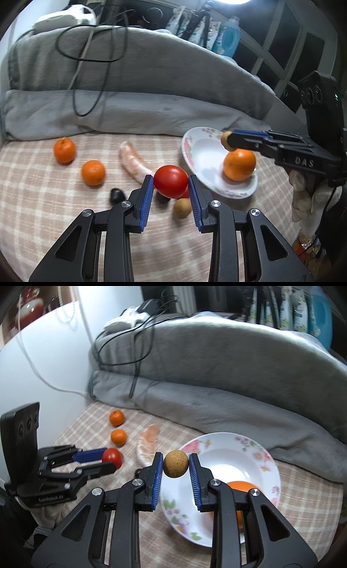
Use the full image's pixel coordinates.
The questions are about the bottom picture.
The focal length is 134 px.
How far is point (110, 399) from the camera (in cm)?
37.3
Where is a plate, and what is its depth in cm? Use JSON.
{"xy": [269, 460], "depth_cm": 16.5}
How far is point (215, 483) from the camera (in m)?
0.076
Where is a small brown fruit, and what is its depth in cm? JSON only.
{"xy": [175, 464], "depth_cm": 11.4}
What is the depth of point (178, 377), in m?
0.274
